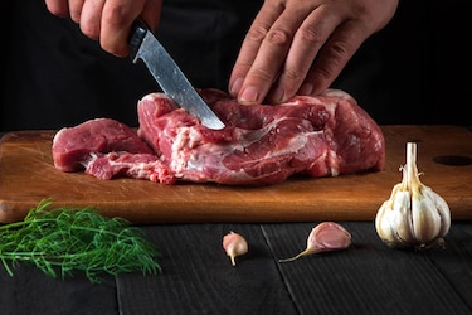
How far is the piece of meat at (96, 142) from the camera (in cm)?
156.6
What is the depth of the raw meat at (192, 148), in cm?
155.4
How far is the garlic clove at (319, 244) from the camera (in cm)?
141.3
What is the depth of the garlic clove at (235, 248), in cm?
140.5
